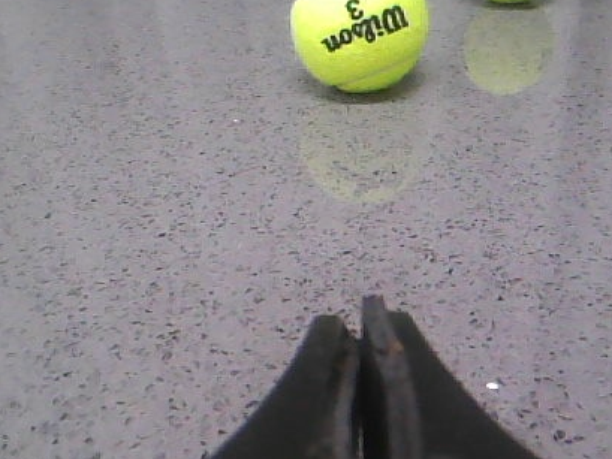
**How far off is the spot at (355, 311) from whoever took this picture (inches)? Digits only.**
8.4

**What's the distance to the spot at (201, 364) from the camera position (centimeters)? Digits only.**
20.0

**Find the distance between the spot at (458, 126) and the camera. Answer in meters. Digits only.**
0.315

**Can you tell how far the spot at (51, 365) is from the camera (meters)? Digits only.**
0.205

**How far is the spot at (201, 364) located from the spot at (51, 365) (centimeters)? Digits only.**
4.0

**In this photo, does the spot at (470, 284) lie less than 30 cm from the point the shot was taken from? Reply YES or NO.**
YES

